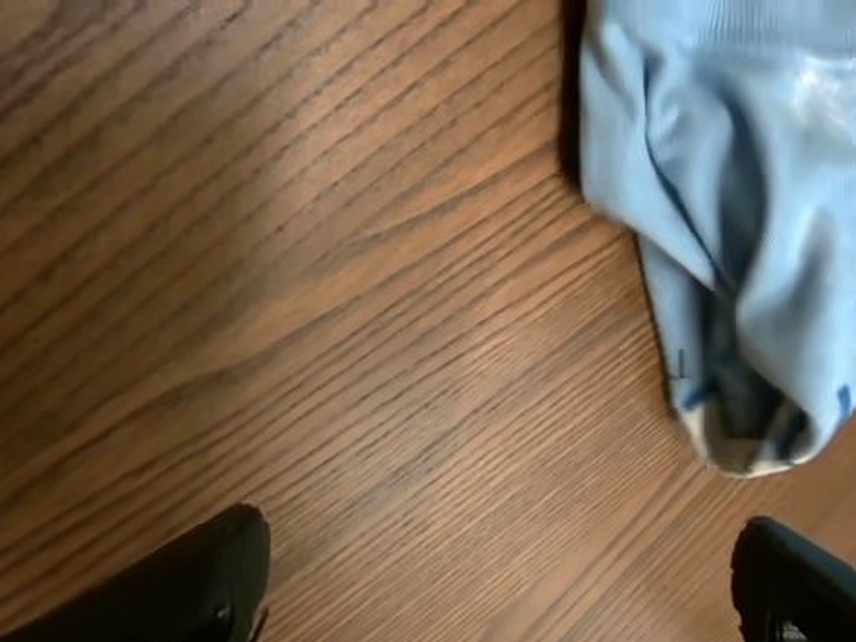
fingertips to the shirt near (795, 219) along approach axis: 12.2cm
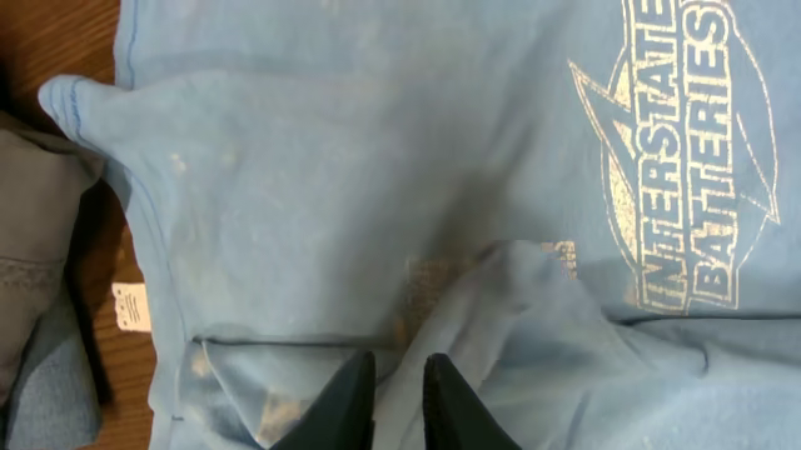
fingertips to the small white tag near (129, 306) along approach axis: 10.6cm
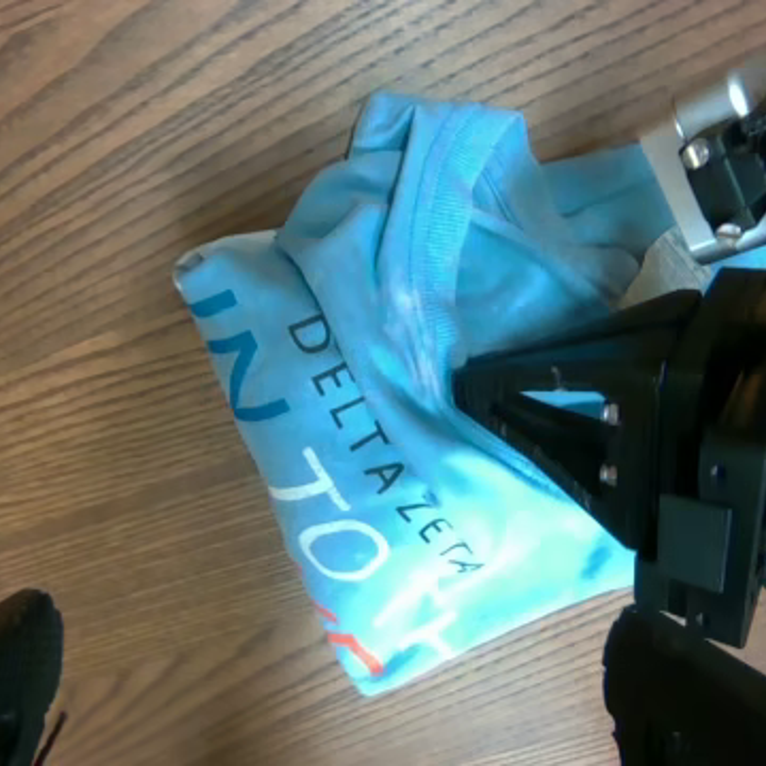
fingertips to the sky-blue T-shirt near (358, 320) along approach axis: 15.5cm
